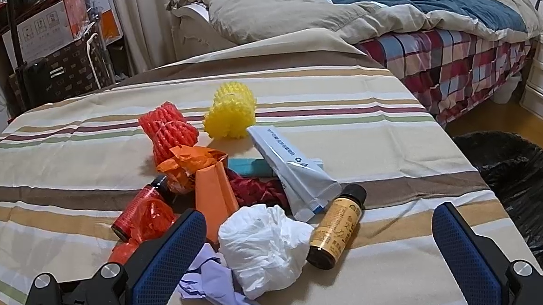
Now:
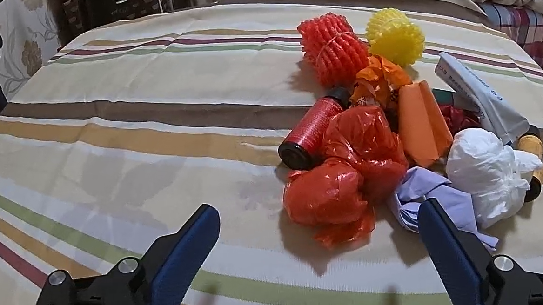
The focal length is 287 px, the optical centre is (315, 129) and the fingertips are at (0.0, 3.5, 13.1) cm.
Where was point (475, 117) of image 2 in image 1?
[280, 187]
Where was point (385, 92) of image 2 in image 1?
[185, 177]
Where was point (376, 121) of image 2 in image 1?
[147, 211]
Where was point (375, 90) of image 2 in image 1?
[176, 177]
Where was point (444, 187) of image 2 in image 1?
[211, 262]
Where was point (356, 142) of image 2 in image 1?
[140, 227]
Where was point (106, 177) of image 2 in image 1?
[24, 249]
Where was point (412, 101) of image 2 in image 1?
[204, 184]
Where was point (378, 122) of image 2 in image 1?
[150, 211]
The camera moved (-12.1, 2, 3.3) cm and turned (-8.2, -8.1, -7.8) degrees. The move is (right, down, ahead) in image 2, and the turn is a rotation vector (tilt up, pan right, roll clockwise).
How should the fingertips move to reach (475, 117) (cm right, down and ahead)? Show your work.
In image 1: (280, 187)
Lens distortion: too large to triangulate
Depth by eye ≈ 18.9 cm
Right of the camera ≈ 11.9 cm
Down from the camera ≈ -0.9 cm
From the fingertips = (right, down, depth) − fingertips = (11.9, -0.9, 18.9) − (0.0, 3.5, 13.1) = (11.9, -4.4, 5.8) cm
Between the fingers? no
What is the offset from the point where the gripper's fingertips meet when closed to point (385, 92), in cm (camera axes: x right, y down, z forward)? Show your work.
In image 1: (185, 177)
Lens distortion: too large to triangulate
Depth by eye ≈ 19.0 cm
Right of the camera ≈ 4.8 cm
Down from the camera ≈ -2.5 cm
From the fingertips = (right, down, depth) − fingertips = (4.8, -2.5, 19.0) − (0.0, 3.5, 13.1) = (4.8, -6.0, 5.9) cm
Between the fingers? no
